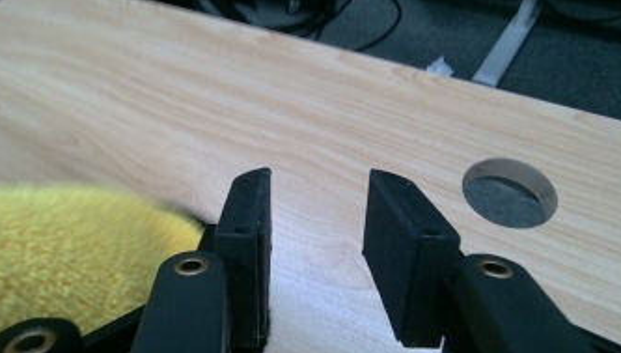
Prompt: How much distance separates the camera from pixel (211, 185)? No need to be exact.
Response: ~25 cm

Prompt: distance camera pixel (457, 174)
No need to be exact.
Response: ~25 cm

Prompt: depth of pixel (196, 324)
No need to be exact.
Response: ~6 cm

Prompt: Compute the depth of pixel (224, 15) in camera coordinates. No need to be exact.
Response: ~139 cm

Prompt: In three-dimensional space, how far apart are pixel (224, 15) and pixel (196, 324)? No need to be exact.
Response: ~148 cm

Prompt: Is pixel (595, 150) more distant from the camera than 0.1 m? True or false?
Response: true

